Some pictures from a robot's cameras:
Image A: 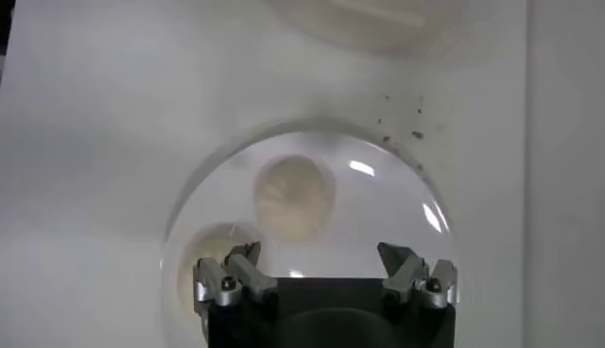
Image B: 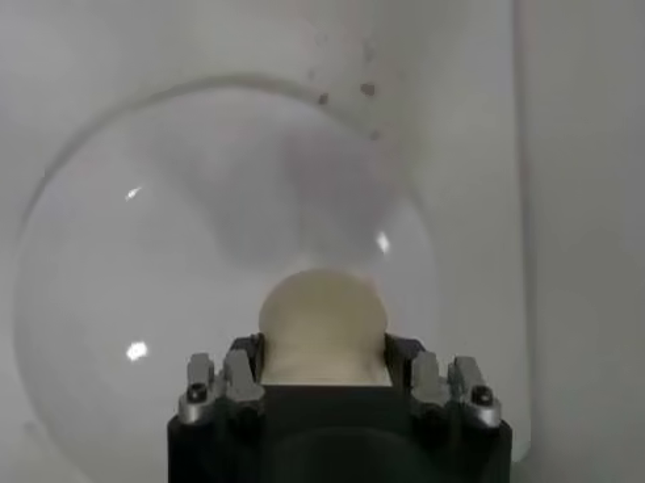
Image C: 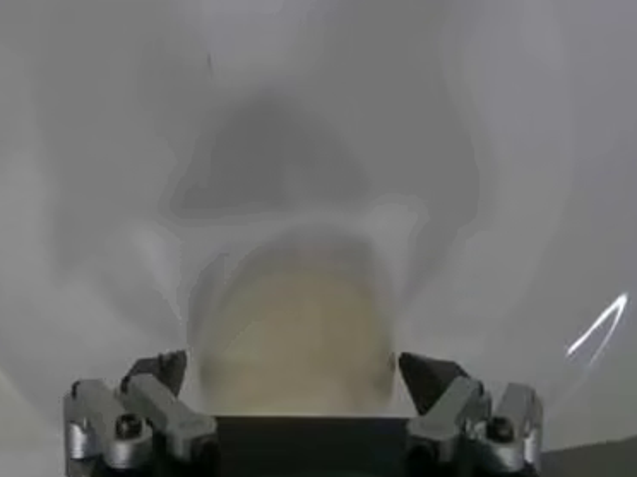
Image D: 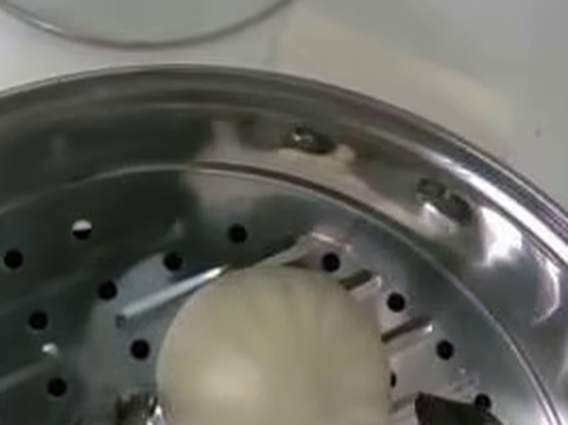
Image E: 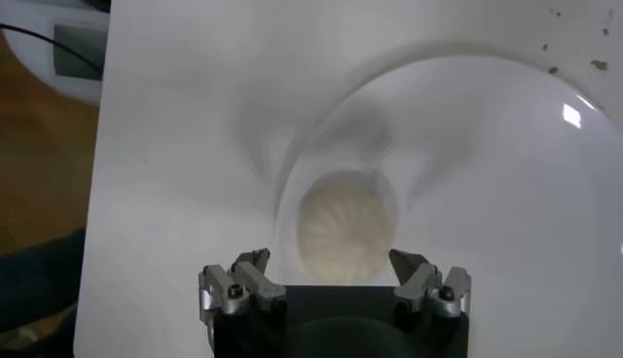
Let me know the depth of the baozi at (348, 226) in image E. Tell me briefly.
Maybe 28.8cm.
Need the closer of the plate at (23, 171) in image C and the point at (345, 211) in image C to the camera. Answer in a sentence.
It looks like the plate at (23, 171) in image C is nearer.
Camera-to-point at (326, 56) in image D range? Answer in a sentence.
That's 44.1cm.
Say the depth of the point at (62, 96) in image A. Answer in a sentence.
The point at (62, 96) in image A sits about 31.3cm away.
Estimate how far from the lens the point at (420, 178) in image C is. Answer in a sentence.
It's roughly 26.0cm from the lens.
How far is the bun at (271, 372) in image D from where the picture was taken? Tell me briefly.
Maybe 23.5cm.
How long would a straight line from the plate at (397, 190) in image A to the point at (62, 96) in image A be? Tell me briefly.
Just about 36.7cm.
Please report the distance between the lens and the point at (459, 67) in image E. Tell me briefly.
Approximately 26.4cm.
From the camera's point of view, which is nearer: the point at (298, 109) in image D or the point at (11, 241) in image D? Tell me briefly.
The point at (298, 109) in image D, it seems.
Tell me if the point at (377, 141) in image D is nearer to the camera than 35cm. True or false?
True.
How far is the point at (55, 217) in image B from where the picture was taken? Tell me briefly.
Approximately 28.1cm.
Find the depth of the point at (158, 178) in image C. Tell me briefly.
Approximately 23.1cm.
